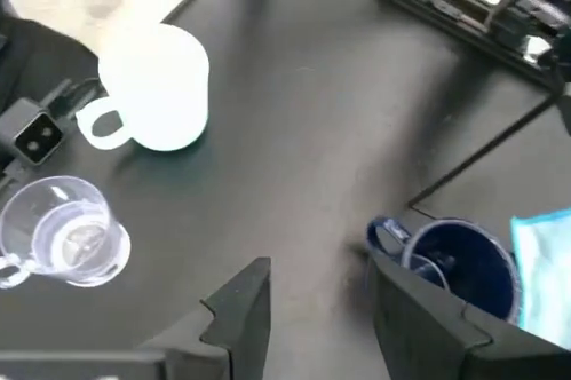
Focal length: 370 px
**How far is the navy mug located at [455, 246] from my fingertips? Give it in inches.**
10.4 in

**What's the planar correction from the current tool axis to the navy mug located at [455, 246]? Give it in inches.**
right 5.6 in, down 3.7 in

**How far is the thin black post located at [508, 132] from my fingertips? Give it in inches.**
10.5 in

